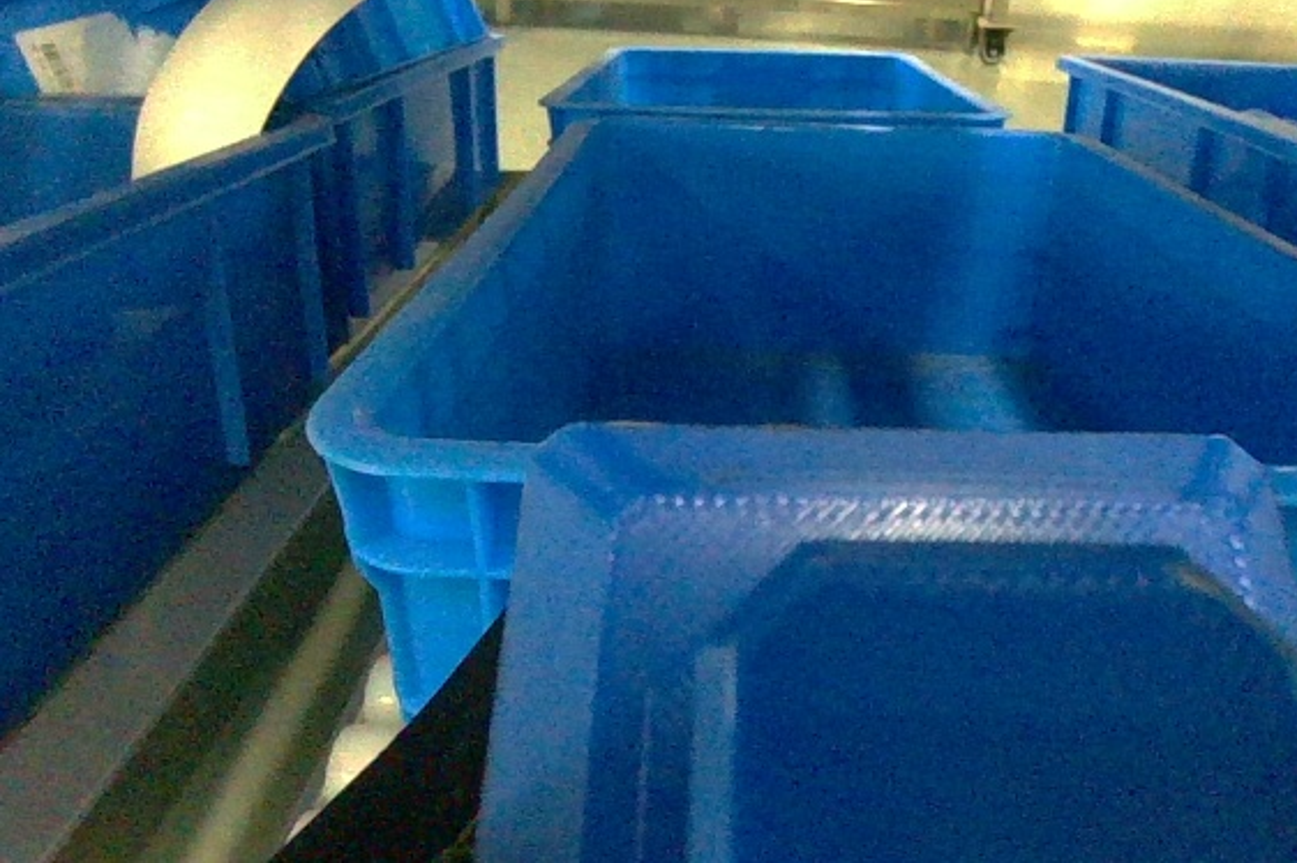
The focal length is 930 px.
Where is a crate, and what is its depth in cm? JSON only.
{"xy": [670, 84], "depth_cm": 101.6}
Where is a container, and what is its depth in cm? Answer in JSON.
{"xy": [1258, 137], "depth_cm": 63.0}
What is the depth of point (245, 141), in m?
0.46
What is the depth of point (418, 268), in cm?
75.7
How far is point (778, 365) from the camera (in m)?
0.62
